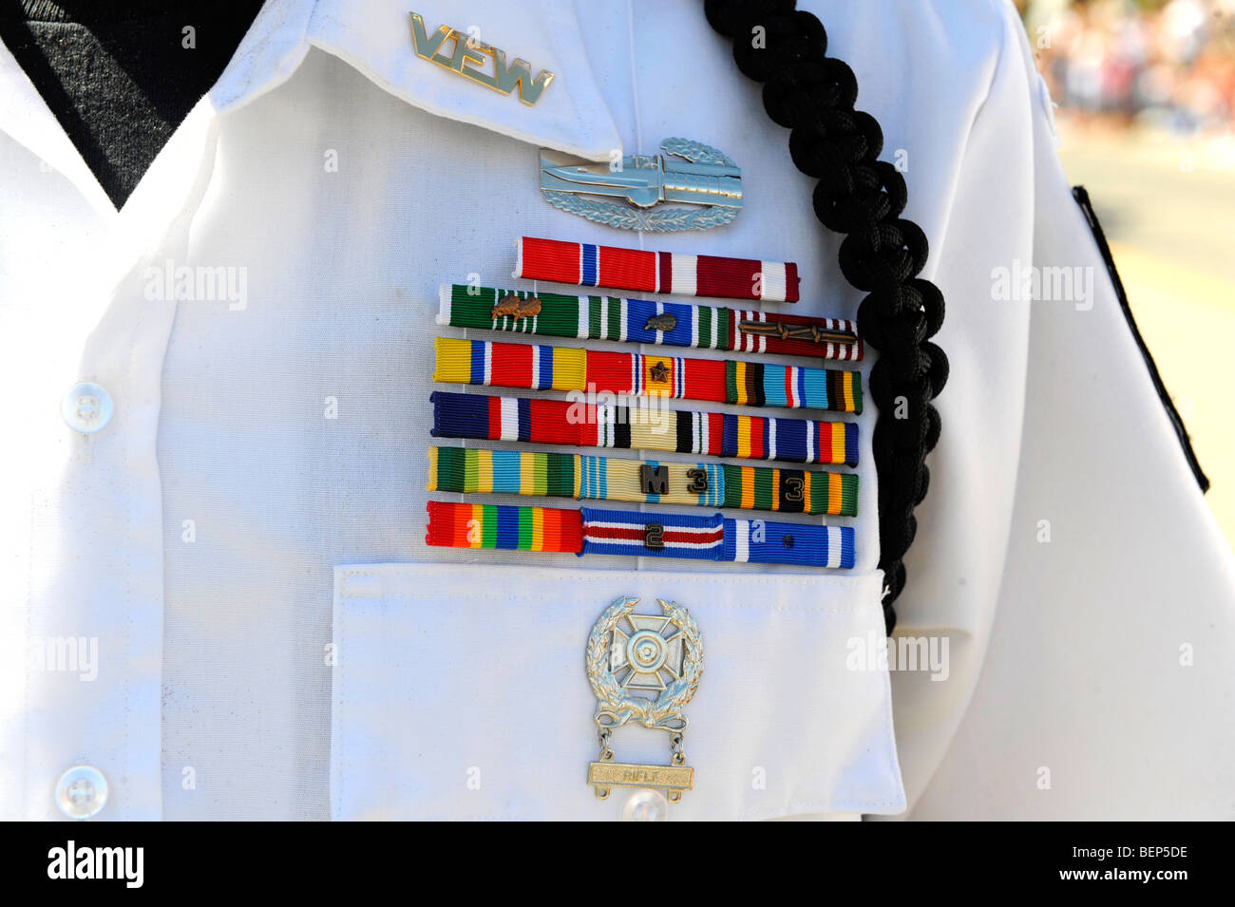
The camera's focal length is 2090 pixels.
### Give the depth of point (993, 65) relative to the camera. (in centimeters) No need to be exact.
55

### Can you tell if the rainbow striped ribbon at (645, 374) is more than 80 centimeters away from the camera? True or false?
false

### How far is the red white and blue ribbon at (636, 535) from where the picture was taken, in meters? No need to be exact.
0.51

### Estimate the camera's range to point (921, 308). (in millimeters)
525

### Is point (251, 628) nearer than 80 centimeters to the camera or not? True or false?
true

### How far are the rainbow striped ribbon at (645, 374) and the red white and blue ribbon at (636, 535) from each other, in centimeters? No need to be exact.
4

